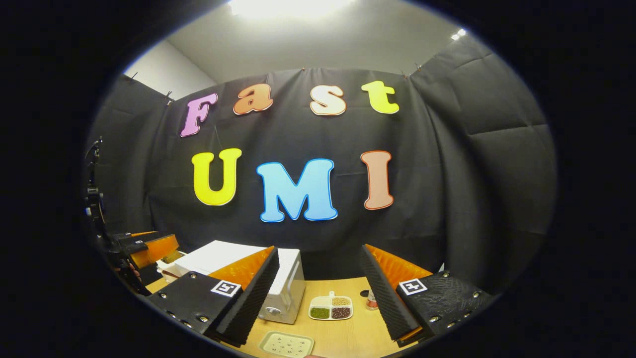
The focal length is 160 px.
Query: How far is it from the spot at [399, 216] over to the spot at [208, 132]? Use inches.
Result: approximately 45.1 inches
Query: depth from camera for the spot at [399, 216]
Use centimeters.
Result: approximately 68.5 centimeters
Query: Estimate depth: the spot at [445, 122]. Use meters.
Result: approximately 0.563 meters
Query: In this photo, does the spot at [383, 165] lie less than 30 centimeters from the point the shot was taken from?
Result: no
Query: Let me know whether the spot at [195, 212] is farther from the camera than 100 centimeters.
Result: no
